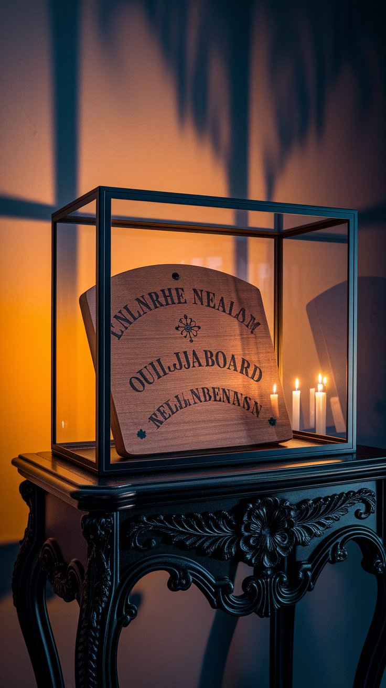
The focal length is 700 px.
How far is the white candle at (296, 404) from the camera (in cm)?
134.3
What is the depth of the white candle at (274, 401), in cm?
131.7
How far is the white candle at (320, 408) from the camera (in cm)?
134.0
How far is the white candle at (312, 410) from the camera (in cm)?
134.2
